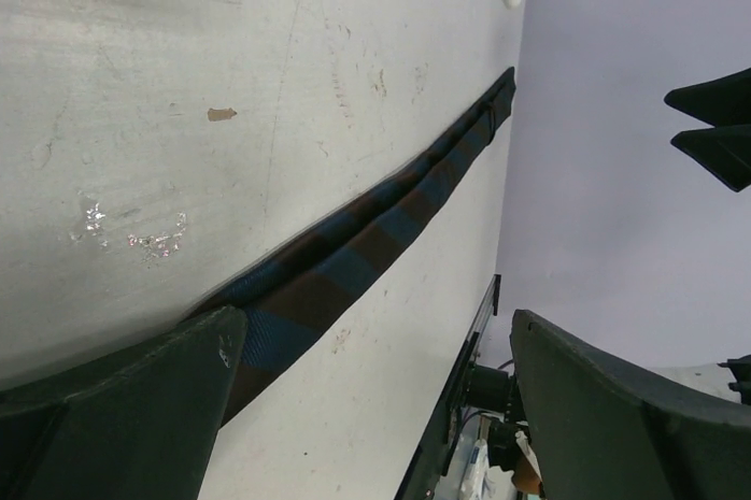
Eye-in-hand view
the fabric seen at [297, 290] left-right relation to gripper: Left.
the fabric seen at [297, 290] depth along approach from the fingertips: 25 millimeters.
